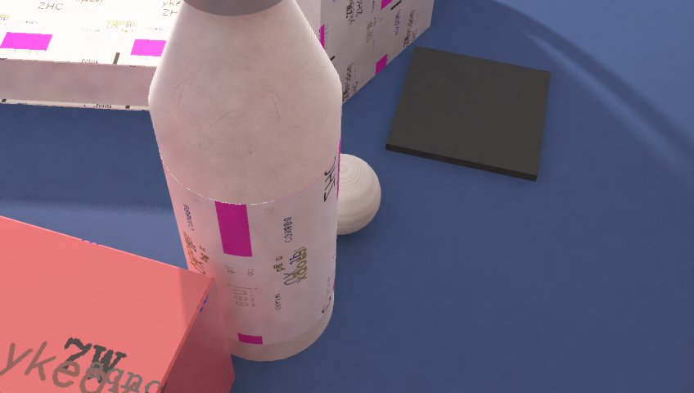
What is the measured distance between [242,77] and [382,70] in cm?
21.8

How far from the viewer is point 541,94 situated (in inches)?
15.18

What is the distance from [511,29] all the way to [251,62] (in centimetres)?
27.0

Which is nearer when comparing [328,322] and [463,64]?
[328,322]

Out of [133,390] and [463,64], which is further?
[463,64]

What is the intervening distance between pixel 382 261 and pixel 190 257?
0.10m

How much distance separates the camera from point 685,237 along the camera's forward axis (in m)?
0.34

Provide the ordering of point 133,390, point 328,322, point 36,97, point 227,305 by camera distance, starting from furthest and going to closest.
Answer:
point 36,97, point 328,322, point 227,305, point 133,390

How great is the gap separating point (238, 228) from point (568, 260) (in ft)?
0.55

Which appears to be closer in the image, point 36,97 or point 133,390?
point 133,390

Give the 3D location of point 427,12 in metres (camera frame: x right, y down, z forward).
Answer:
(0.044, -0.099, 0.408)

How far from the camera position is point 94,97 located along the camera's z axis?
1.219ft

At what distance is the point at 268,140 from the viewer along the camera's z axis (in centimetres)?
19.9

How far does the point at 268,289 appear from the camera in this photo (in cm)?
25.3

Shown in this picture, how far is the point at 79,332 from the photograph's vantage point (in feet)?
0.72

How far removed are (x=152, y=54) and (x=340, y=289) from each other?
0.14 m

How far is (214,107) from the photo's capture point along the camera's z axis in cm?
19.3

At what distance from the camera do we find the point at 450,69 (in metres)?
0.40

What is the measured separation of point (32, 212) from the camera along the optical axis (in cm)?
33.6

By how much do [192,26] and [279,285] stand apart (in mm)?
99

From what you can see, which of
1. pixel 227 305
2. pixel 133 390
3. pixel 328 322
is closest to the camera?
pixel 133 390

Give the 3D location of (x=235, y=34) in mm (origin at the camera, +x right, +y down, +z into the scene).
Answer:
(-27, -39, 183)

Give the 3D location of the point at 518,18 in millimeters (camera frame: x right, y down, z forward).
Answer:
(97, -101, 429)
